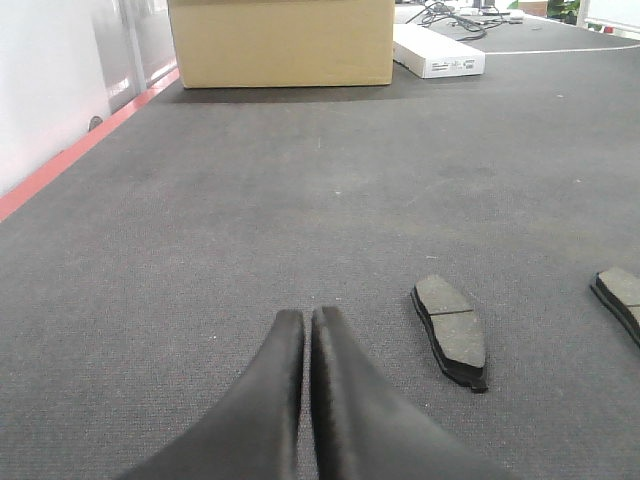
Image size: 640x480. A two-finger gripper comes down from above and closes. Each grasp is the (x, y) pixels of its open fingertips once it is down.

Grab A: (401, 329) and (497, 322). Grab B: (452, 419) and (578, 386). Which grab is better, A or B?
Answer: A

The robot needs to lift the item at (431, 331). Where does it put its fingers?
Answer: [[410, 330], [489, 323]]

